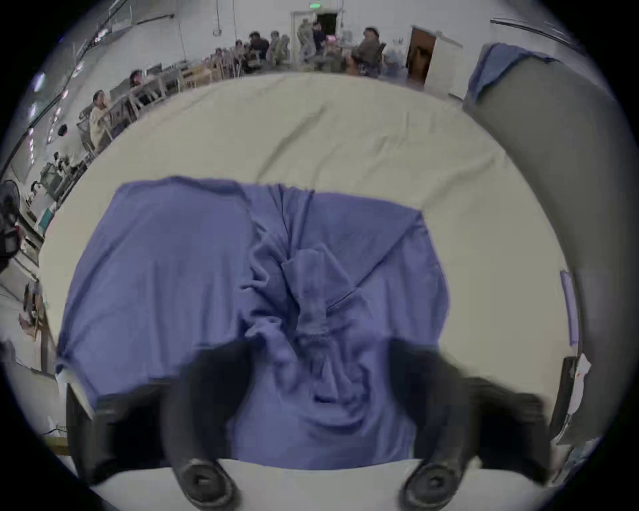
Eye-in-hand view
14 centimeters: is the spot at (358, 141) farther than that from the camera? yes
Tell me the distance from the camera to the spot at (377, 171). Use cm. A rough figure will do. Approximately 25 centimeters.
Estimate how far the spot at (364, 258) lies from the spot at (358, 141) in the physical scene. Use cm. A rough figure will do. Roughly 23 centimeters in a straight line.
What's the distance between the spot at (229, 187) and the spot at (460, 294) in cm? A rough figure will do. I'd say 31 centimeters.
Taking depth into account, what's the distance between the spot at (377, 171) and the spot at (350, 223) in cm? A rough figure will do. About 11 centimeters.
